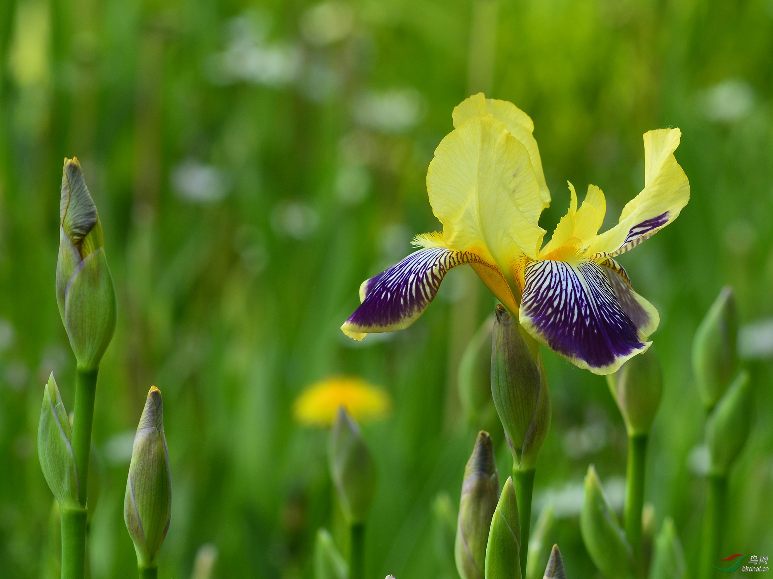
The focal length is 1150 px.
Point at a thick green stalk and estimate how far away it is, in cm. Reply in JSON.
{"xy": [634, 495], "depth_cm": 37.5}
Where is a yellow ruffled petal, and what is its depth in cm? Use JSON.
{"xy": [485, 192], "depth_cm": 31.3}
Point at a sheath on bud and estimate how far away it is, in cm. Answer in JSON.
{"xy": [82, 272], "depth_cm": 30.3}
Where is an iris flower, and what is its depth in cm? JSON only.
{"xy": [514, 251], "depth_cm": 32.1}
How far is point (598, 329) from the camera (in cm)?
29.6
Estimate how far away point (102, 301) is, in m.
0.30
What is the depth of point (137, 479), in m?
0.31
